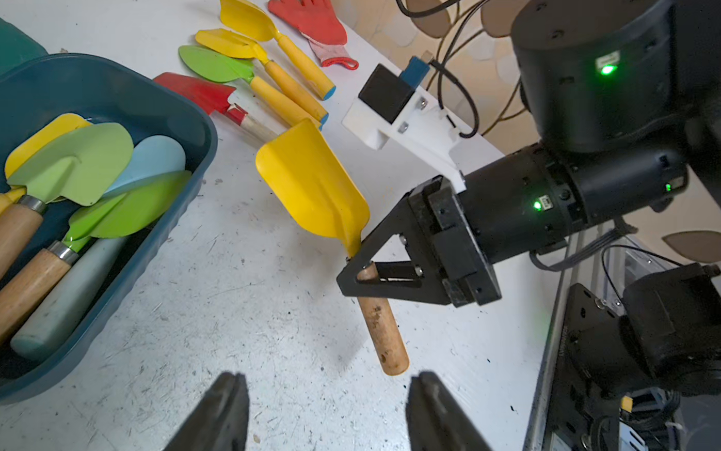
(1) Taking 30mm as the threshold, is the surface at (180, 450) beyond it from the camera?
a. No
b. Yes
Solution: b.
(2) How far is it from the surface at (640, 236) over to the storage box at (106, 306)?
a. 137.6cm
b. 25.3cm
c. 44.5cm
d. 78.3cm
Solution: d.
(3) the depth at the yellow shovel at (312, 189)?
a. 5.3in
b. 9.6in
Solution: b.
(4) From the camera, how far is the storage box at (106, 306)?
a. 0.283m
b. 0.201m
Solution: b.
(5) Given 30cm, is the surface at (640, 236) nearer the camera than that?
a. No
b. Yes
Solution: a.
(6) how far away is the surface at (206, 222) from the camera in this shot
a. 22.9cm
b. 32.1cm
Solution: b.
